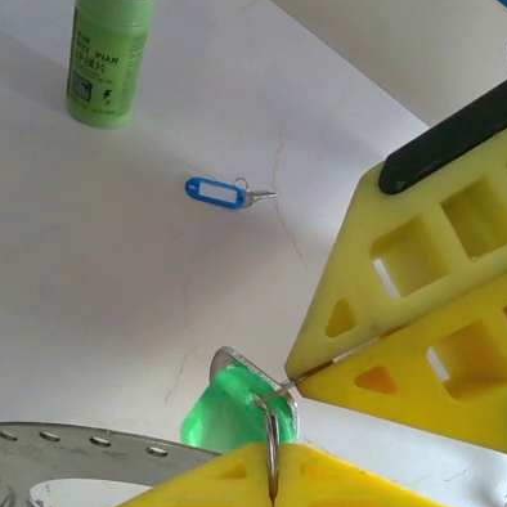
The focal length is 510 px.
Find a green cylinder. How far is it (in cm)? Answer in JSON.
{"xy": [113, 4], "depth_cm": 31.8}
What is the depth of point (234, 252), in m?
0.377
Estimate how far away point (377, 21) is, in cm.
65.9
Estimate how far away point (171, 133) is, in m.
0.424
